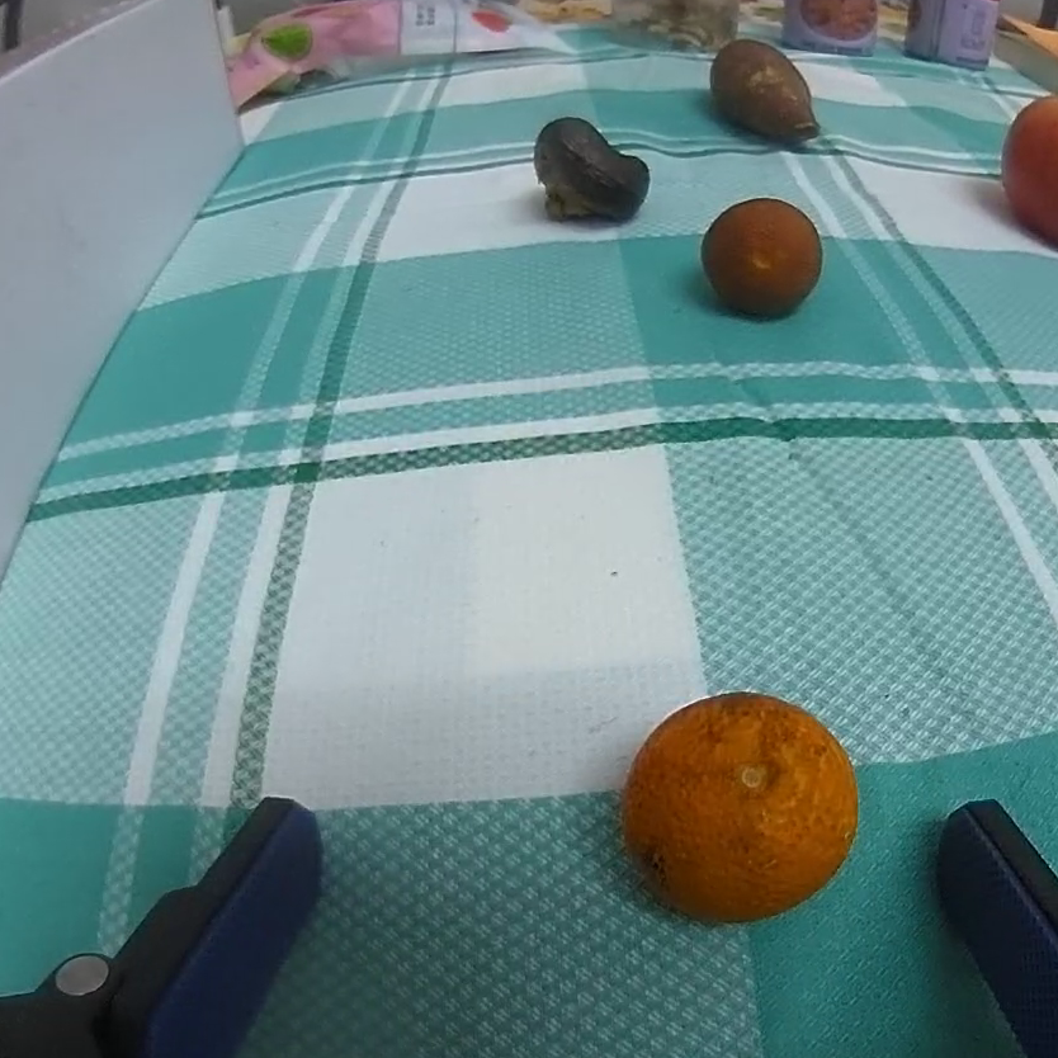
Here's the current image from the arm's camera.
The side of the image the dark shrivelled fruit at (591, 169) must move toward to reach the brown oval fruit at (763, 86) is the right.
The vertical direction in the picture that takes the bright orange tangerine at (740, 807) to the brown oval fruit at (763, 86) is up.
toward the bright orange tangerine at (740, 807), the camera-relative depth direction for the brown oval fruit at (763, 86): closer
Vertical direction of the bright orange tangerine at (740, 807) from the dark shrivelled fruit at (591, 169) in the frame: down
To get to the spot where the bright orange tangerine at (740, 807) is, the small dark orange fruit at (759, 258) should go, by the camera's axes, 0.020 m to the left, 0.111 m down and 0.089 m back.
